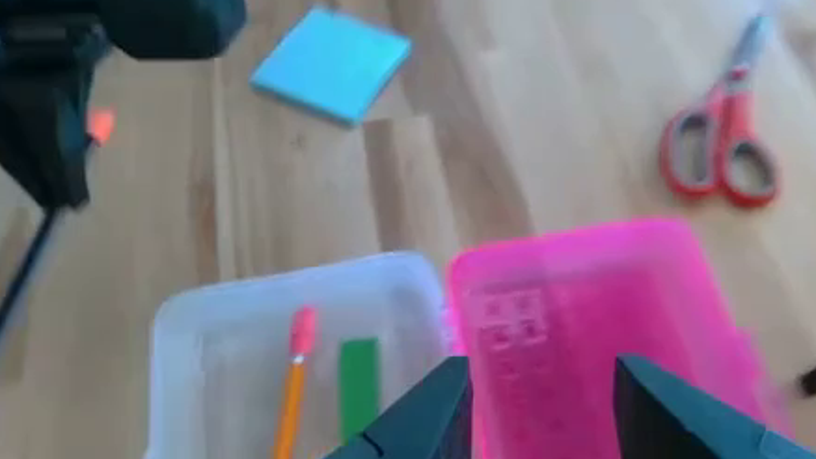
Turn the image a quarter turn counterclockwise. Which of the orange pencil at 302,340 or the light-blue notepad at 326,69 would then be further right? the orange pencil
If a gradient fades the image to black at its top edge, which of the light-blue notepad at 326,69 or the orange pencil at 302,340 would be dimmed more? the light-blue notepad
